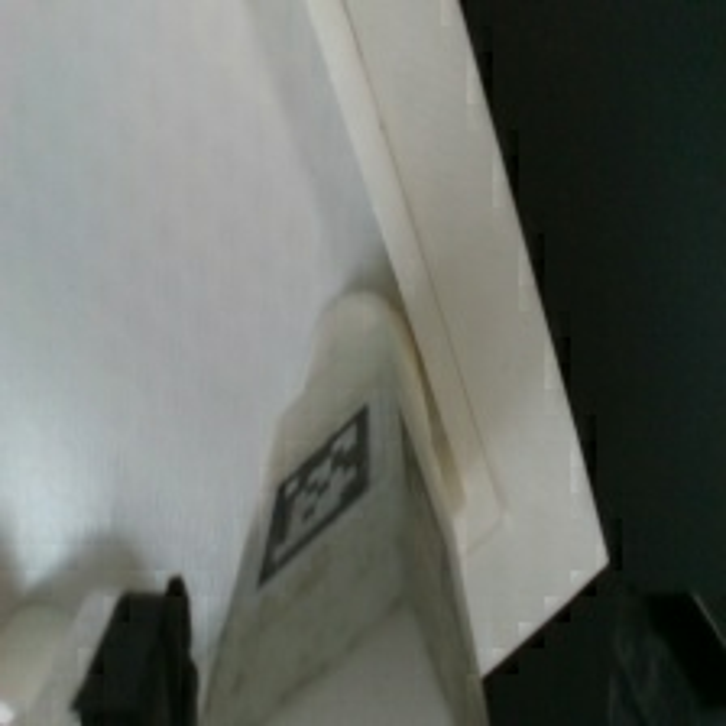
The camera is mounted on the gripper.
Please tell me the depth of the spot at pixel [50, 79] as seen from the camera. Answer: About 13.2 centimeters
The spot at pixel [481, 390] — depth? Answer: About 12.2 centimeters
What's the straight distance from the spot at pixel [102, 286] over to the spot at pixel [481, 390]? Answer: About 10.4 centimeters
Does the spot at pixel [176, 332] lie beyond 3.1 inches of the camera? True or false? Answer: True
